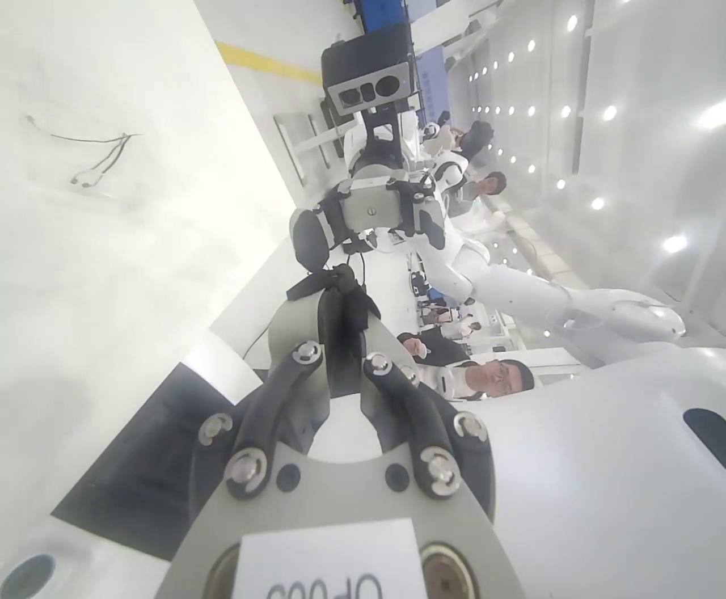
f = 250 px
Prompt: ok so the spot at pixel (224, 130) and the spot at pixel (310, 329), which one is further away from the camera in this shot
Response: spot at pixel (224, 130)

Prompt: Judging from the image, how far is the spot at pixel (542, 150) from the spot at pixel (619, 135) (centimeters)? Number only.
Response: 155

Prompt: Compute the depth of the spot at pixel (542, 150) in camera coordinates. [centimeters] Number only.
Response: 516

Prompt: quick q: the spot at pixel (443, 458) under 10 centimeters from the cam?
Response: Yep.

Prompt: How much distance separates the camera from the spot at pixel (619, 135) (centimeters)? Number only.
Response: 374

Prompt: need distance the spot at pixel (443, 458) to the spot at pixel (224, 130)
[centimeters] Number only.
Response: 58

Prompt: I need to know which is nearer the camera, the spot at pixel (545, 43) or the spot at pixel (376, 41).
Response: spot at pixel (376, 41)

